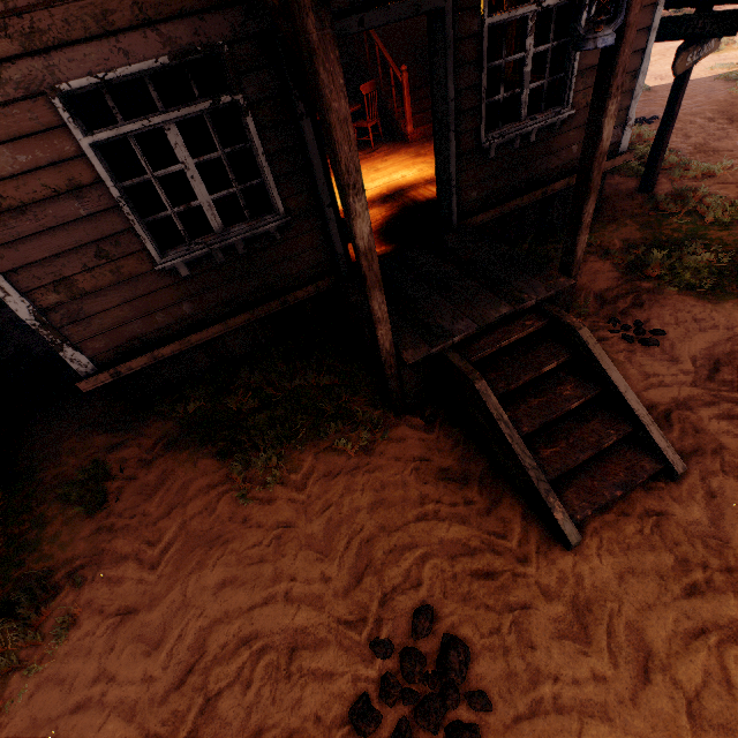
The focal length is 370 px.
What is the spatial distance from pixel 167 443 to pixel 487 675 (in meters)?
3.78

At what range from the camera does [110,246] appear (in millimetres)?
3549

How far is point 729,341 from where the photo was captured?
161 inches

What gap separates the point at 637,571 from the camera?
280cm

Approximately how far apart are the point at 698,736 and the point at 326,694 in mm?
2268

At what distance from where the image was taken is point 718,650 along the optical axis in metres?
2.42

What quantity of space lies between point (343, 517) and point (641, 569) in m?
2.38

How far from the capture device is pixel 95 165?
10.3 ft

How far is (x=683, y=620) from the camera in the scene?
100 inches

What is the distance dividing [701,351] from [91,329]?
6640 mm

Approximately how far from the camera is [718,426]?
3.45 m

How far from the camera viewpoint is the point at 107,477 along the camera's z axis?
4023mm

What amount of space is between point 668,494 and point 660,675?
1.36 metres

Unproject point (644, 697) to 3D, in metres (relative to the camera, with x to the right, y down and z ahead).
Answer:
(1.73, 2.07, 2.33)

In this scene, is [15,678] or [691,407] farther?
[691,407]

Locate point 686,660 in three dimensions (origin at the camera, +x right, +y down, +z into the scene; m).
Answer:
(2.06, 1.89, 2.40)

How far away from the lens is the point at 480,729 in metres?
2.37

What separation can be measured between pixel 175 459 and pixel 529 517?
143 inches

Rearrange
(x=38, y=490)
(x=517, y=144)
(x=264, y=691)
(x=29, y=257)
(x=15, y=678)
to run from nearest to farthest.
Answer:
1. (x=264, y=691)
2. (x=15, y=678)
3. (x=29, y=257)
4. (x=38, y=490)
5. (x=517, y=144)

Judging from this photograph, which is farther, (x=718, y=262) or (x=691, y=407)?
(x=718, y=262)

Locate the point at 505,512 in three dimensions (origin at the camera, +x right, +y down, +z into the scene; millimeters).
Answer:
(1207, 1268, 3260)

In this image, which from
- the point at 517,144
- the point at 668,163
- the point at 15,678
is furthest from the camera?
the point at 668,163

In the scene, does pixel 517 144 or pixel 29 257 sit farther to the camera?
pixel 517 144
